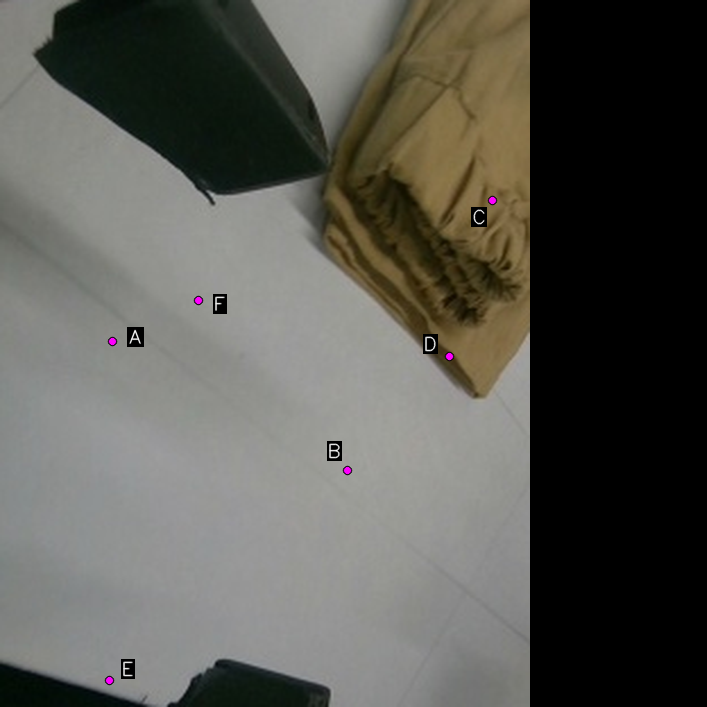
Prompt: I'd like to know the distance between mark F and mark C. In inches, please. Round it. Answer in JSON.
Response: {"result_in": 4}

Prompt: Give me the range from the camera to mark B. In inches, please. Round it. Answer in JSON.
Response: {"result_in": 8}

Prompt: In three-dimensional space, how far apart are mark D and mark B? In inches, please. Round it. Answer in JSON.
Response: {"result_in": 3}

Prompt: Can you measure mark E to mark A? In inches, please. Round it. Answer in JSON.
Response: {"result_in": 5}

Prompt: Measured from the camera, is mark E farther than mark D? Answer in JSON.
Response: {"result": false}

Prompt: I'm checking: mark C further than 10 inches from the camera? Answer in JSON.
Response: {"result": false}

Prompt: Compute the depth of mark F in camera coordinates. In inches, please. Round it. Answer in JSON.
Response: {"result_in": 7}

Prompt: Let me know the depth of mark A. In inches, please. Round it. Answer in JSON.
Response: {"result_in": 6}

